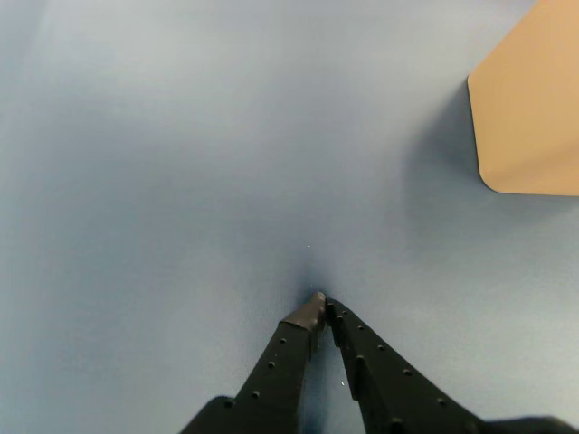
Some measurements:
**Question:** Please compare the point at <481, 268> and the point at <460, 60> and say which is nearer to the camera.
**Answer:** Comparing the point at <481, 268> and the point at <460, 60>, the smaller distance from the camera belongs to the point at <481, 268>.

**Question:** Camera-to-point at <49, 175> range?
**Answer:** Seen from the camera, the point at <49, 175> lies at a depth of 13.0 centimeters.

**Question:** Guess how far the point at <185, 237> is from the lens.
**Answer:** The point at <185, 237> lies at roughly 12.1 centimeters from the camera.

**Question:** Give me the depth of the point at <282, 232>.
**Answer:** Relative to the camera, the point at <282, 232> sits at a depth of 12.0 centimeters.

